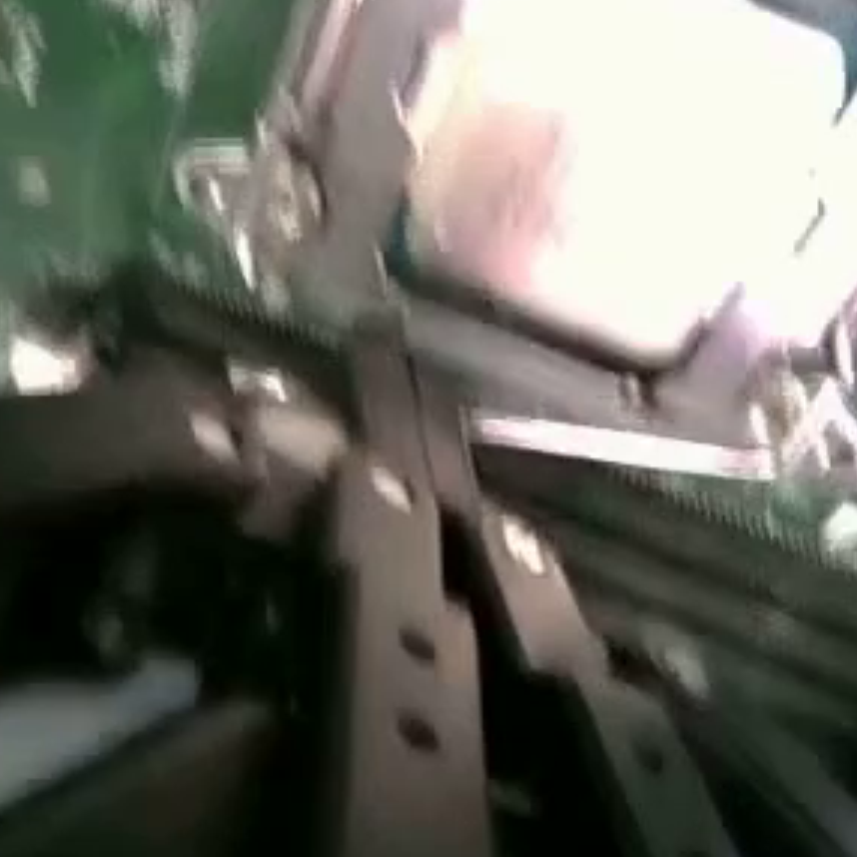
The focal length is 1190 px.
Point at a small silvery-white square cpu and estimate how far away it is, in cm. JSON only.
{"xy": [621, 130], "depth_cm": 13.7}
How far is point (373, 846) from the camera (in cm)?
7.2
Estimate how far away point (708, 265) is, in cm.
14.4
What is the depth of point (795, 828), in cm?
9.7
